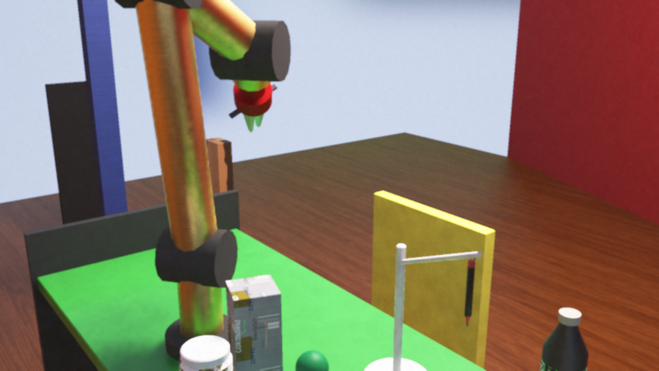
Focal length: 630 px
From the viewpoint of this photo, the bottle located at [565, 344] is 89.8 centimeters away.
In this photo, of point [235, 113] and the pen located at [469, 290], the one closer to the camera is the pen located at [469, 290].
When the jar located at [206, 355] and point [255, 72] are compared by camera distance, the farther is point [255, 72].
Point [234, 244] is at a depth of 115.1 centimeters.
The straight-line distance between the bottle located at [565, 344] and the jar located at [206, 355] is 50.7 centimeters.
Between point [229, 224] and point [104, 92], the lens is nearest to point [229, 224].
